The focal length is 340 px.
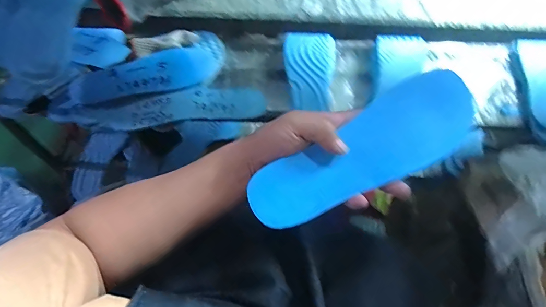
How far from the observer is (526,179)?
46.5 cm

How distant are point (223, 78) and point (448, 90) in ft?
1.32

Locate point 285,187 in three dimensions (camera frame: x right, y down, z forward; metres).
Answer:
(0.012, 0.033, 0.327)

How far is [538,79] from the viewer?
1.912 feet

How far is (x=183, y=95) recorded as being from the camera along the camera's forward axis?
56.8 cm

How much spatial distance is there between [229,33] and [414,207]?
0.72 m

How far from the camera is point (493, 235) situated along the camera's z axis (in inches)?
17.94

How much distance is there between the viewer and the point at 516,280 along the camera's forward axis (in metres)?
0.42

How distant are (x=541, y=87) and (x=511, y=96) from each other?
42 millimetres

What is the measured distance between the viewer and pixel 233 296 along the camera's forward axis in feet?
1.36

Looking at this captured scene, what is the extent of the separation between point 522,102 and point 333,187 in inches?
18.73

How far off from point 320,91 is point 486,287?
0.37 m

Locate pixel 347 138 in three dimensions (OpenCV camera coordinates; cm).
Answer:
(7.4, -1.5, 33.0)

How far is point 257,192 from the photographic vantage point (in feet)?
1.07

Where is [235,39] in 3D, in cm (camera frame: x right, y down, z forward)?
(-7.3, -22.0, 65.1)

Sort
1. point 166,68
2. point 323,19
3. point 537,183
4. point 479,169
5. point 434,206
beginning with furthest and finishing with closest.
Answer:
1. point 434,206
2. point 166,68
3. point 479,169
4. point 537,183
5. point 323,19

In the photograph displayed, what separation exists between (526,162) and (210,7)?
479 millimetres

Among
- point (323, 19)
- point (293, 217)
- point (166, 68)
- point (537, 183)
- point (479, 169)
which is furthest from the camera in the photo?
point (166, 68)

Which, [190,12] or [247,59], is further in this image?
[247,59]

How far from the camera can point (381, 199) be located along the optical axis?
0.60 metres

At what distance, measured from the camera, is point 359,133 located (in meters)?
0.33

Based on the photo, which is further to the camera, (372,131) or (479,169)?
(479,169)

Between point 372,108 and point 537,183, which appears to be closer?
point 372,108
